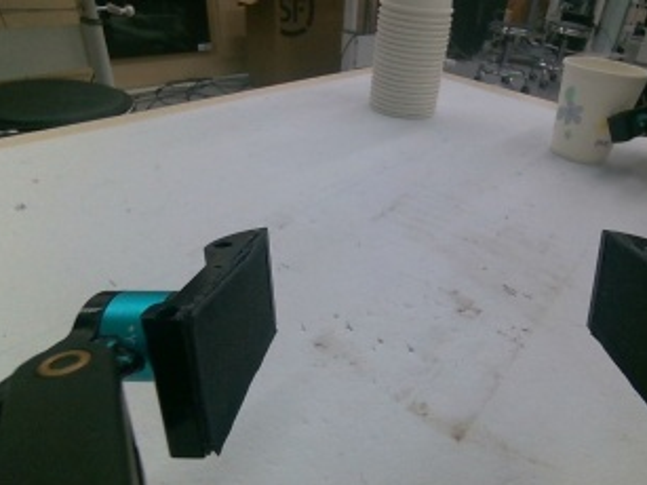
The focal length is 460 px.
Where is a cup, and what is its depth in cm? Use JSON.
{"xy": [601, 85], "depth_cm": 37.5}
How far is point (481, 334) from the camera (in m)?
0.218
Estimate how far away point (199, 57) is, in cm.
253.9
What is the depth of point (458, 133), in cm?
45.1
